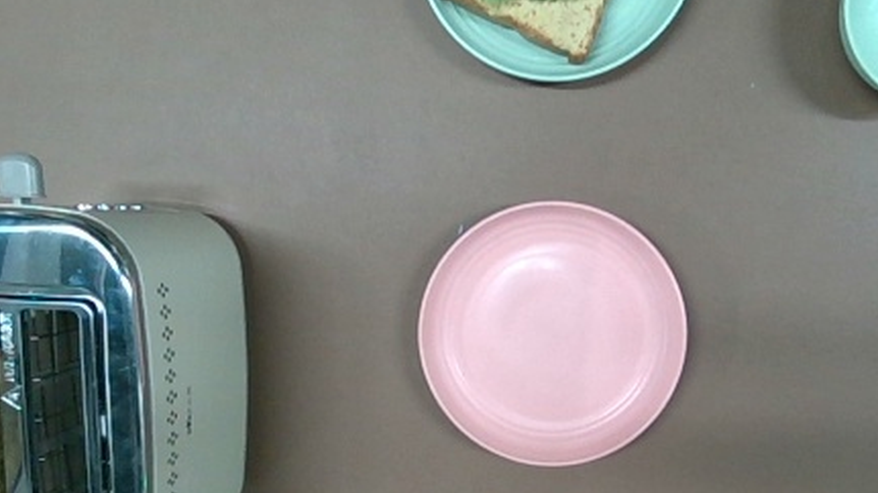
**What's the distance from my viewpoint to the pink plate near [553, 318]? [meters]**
0.606 meters

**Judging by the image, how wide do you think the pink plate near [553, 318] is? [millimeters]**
200 millimeters

